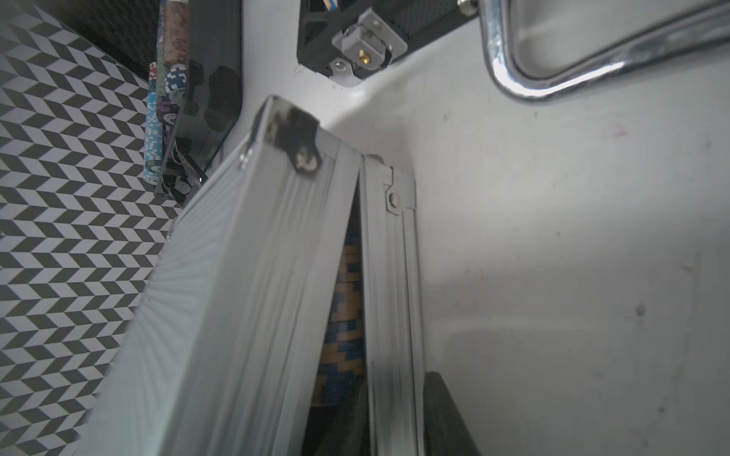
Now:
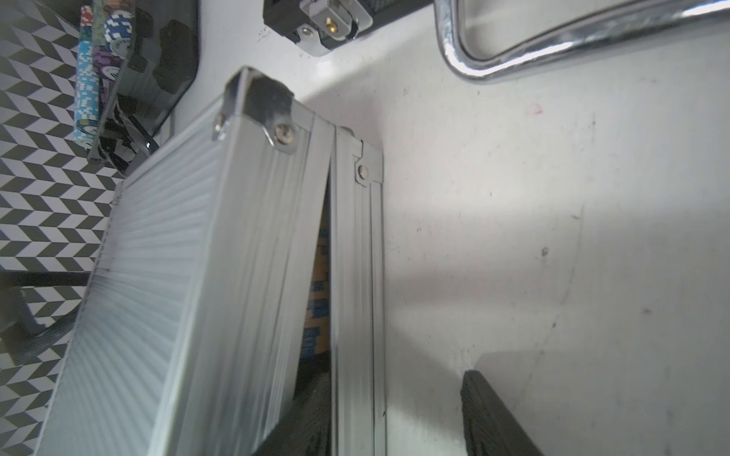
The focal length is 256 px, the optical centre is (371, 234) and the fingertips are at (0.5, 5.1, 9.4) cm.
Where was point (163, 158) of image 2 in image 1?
[207, 189]
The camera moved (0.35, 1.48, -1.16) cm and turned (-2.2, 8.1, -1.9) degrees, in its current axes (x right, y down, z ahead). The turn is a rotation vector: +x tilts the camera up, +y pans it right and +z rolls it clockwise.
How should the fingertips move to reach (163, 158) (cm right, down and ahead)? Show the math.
In image 1: (207, 189)
Lens distortion: small, but non-square pixels can throw off triangulation
Depth by eye: about 13.5 cm
Right of the camera: about -11.0 cm
Down from the camera: about -3.8 cm
Offset = (right, down, depth) - fingertips = (-11.0, -3.8, 13.5) - (0.5, 5.1, 9.4) = (-11.5, -8.9, 4.1) cm
Between the fingers? no
